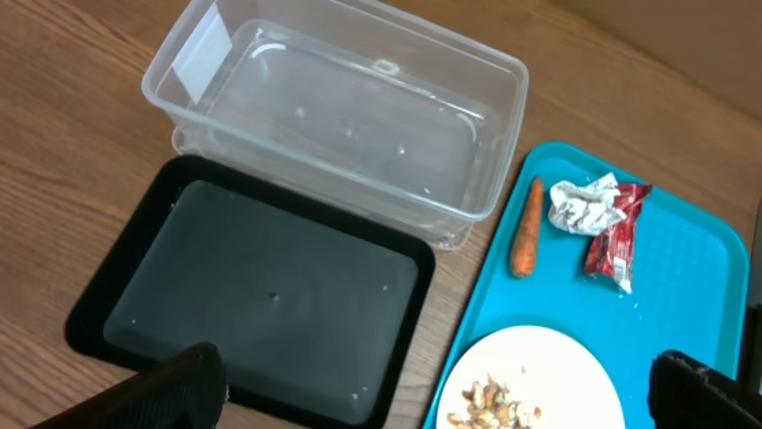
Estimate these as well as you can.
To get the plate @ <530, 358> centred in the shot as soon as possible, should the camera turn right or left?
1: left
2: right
2: right
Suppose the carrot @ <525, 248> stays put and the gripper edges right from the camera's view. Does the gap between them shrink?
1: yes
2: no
1: yes
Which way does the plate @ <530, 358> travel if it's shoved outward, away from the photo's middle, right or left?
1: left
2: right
2: right
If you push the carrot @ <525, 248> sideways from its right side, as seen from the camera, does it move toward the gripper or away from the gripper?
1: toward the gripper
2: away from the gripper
1: toward the gripper
